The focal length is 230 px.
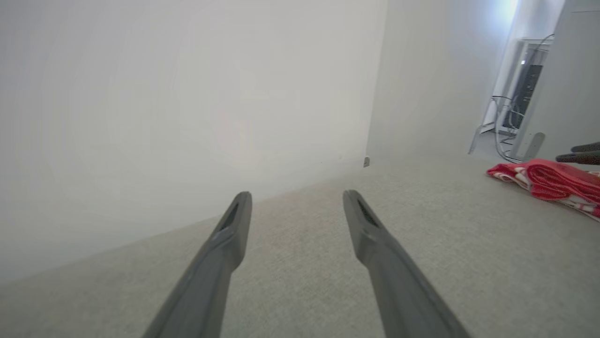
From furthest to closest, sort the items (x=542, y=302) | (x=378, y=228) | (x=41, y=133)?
(x=41, y=133), (x=542, y=302), (x=378, y=228)

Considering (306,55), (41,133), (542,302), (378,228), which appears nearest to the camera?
(378,228)

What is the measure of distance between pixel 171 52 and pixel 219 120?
0.414 feet

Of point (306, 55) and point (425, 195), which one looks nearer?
point (425, 195)

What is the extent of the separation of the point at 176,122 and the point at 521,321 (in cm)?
46.6

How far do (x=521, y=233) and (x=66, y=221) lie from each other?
604mm

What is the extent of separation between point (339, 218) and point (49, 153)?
394 mm

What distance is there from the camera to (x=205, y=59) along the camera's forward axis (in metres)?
0.37

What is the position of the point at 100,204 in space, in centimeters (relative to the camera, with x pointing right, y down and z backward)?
(-30.7, 6.6, -35.0)

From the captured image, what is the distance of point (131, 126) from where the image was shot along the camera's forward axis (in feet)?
1.13

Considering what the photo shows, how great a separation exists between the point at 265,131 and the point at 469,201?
1.185ft

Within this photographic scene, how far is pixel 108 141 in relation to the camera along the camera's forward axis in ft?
1.09

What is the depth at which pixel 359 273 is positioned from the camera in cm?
20.7

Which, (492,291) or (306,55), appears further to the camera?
(306,55)

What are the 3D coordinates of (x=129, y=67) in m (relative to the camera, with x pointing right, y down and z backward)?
(-0.235, -0.131, -0.315)

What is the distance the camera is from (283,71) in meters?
0.44

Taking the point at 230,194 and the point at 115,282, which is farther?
the point at 230,194

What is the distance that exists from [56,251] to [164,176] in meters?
0.19

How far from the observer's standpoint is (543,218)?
284mm

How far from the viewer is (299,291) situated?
0.636 feet

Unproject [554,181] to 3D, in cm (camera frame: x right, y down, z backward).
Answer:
(36.9, 2.9, -31.7)

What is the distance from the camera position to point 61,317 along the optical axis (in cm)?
17.7

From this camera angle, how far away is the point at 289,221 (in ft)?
0.93
